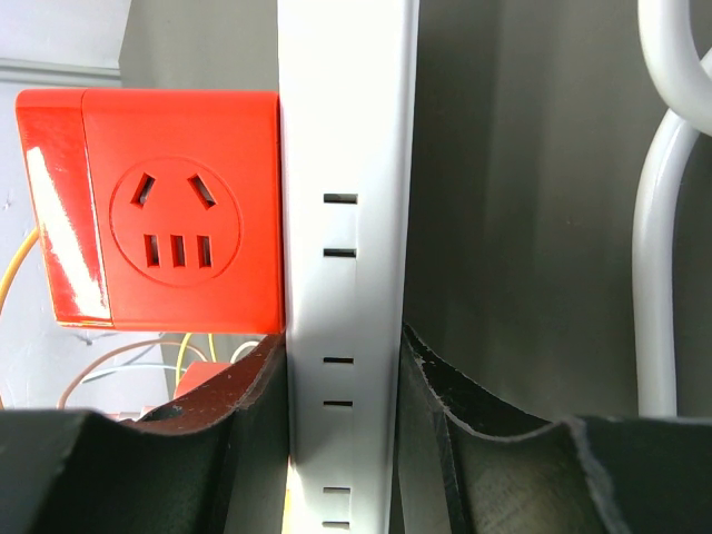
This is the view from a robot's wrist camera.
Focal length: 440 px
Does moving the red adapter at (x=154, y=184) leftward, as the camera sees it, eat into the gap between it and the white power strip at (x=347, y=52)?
No
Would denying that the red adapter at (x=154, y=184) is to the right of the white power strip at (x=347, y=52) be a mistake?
No
